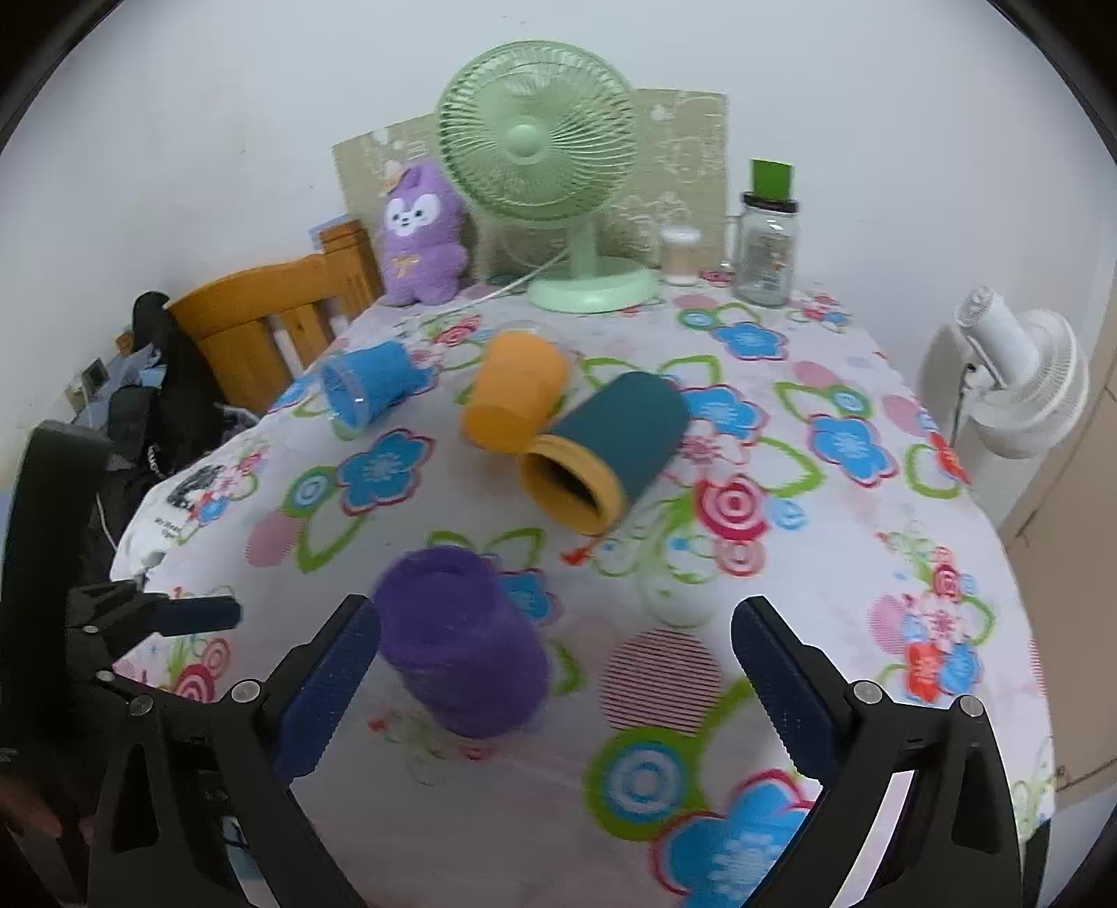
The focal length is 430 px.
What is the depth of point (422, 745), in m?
0.176
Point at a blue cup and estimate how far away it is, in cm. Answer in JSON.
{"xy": [362, 383], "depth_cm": 32.7}
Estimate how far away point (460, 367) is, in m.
0.423
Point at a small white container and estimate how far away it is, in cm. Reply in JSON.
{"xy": [681, 241], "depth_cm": 48.5}
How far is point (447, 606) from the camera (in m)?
0.146
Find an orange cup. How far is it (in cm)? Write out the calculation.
Location: (521, 379)
Edges: (495, 451), (537, 334)
Apparent span = √((537 - 495)² + (451 - 334)²) = 124 px
True span ≈ 9.1 cm
Depth = focal length × true span / apparent span = 430 × 9.1 / 124 = 31.6 cm
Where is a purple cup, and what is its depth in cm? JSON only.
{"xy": [467, 654], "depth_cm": 13.1}
